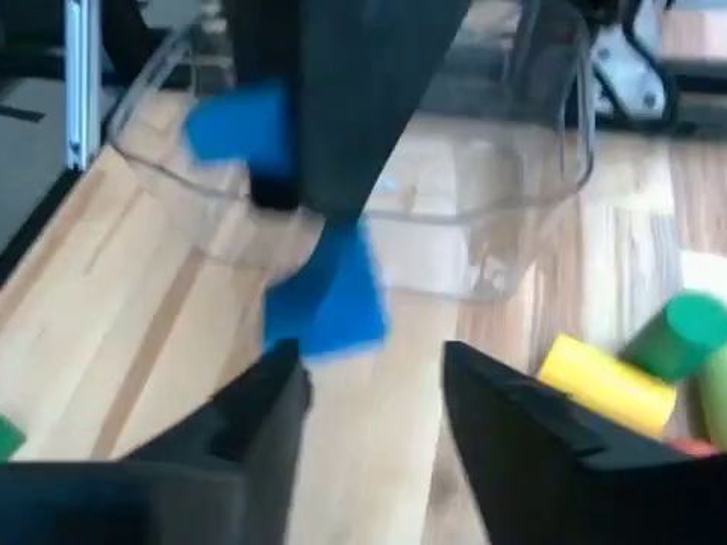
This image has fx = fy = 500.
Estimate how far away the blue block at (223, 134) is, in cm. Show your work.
Physical size ≈ 2.0 cm
Opposite edges: (186, 139), (288, 128)
Size in the image = √((288 − 186)² + (139 − 128)²) = 103 px
Depth = focal length × physical size / size in the image = 500 × 2.0 / 103 = 9.7 cm
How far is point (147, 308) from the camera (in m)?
0.33
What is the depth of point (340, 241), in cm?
11.2
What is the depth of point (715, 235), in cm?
31.7
